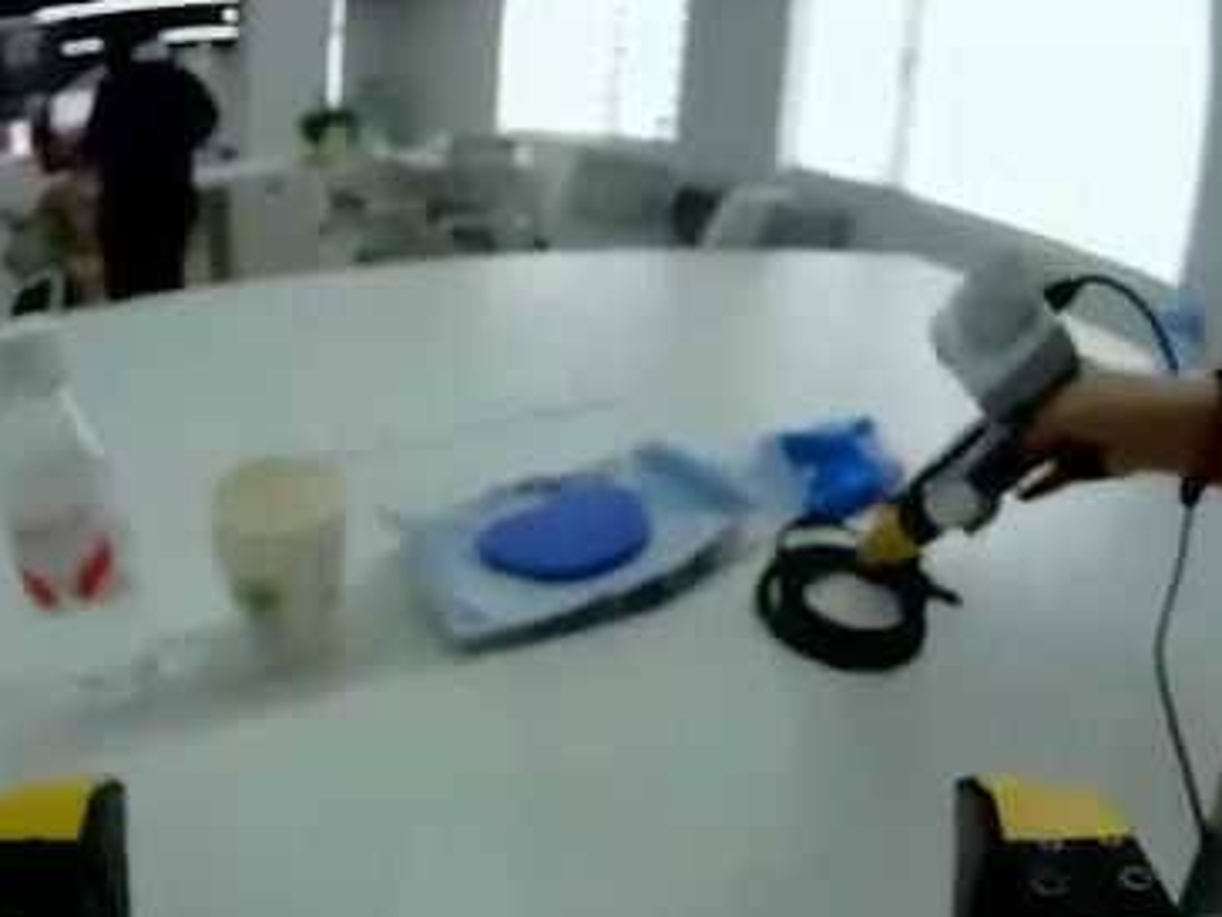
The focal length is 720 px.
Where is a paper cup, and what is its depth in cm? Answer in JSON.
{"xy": [280, 555], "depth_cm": 28.3}
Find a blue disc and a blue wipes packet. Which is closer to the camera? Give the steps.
Blue disc: at (569, 532), depth ≈ 41.3 cm
Blue wipes packet: at (827, 465), depth ≈ 50.5 cm
Compare the depths: 41.3 < 50.5
Answer: blue disc
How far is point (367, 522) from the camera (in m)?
0.434
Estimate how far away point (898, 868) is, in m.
0.231
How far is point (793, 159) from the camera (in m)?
2.594
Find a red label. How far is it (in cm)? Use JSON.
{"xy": [88, 576], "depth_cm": 24.4}
